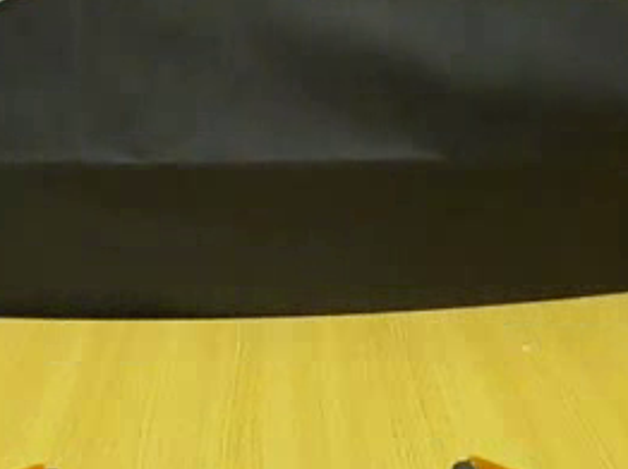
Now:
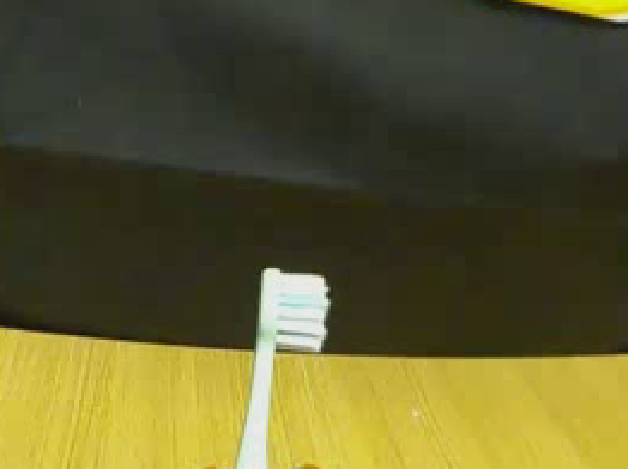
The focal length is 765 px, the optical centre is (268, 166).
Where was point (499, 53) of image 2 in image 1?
[543, 26]
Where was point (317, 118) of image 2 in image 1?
[401, 106]
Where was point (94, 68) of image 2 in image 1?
[211, 91]
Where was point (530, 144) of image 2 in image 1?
[588, 102]
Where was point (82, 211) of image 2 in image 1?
[222, 209]
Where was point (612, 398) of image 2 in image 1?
out of view
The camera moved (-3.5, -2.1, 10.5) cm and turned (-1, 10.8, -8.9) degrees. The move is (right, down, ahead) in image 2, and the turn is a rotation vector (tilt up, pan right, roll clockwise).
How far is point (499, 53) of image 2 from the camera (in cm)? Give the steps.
Match in image 1: (543, 26)
Lens distortion: too large to triangulate
Estimated depth ≈ 53.3 cm
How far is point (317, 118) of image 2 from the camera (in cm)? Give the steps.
Match in image 1: (401, 106)
Lens distortion: too large to triangulate
Estimated depth ≈ 53.0 cm
